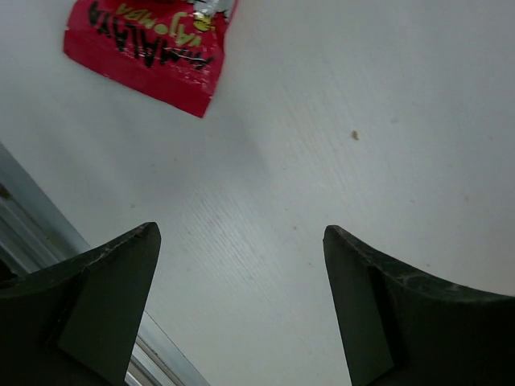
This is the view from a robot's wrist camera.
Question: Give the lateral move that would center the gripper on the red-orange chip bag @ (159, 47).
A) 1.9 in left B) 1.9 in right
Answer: A) 1.9 in left

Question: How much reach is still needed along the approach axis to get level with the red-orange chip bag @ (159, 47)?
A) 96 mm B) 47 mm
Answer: A) 96 mm

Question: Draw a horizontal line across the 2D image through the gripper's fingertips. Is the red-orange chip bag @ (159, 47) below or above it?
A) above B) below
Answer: A) above

